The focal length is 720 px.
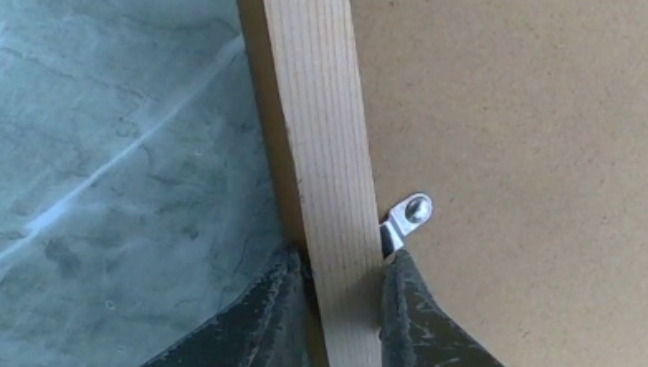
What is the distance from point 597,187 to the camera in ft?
0.548

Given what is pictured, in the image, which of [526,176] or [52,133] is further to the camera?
[526,176]

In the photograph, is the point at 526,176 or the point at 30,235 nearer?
the point at 30,235

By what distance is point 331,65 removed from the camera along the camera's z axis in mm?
129

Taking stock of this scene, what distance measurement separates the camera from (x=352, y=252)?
5.66 inches

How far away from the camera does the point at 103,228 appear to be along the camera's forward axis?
142 mm

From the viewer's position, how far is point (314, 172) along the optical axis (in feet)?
0.441

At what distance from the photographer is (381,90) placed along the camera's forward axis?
141mm

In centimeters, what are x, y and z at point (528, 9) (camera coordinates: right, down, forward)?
(4.2, -3.6, 14.4)

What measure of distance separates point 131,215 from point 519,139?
8.3 centimetres

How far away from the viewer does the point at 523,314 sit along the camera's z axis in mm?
173

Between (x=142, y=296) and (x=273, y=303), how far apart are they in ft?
0.163

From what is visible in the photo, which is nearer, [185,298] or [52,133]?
[52,133]

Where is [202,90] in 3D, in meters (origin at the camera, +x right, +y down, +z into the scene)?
(-0.023, -0.018, 0.139)

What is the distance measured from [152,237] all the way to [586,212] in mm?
100

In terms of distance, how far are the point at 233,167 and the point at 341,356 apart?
4.6 cm

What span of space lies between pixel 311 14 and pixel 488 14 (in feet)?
0.129

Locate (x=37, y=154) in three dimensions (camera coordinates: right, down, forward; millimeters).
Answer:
(-51, -5, 133)

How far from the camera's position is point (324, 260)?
0.465ft

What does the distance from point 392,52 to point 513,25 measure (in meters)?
0.027

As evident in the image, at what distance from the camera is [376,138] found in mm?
144
